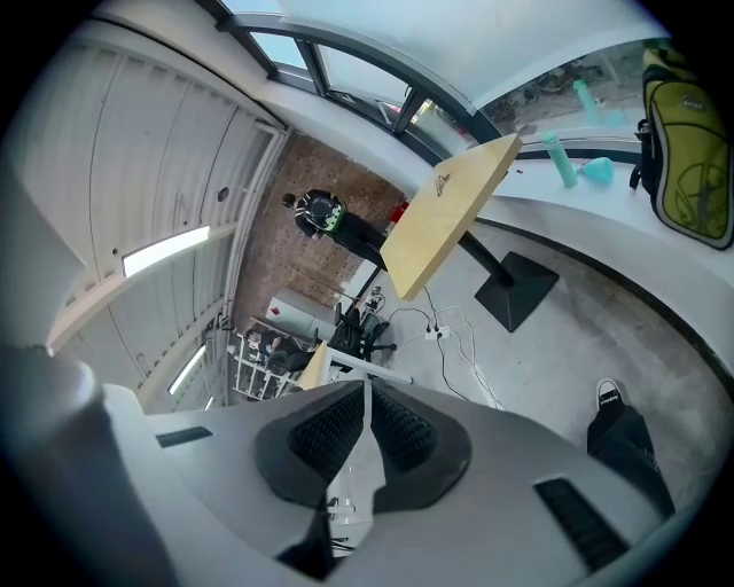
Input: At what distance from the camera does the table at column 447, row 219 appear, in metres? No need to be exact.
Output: 0.5 meters
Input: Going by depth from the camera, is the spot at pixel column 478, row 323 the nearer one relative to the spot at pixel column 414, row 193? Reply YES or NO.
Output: YES
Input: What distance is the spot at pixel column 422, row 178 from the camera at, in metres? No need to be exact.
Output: 1.7 meters
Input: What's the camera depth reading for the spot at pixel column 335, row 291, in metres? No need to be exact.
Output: 3.7 meters
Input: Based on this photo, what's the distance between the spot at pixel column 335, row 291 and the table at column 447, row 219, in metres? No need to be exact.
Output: 3.3 meters
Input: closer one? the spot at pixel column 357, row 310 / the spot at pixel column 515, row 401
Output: the spot at pixel column 515, row 401
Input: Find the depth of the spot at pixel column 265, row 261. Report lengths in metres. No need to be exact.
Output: 3.3 meters
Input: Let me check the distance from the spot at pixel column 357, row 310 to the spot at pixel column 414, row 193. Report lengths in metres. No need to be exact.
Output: 1.8 meters
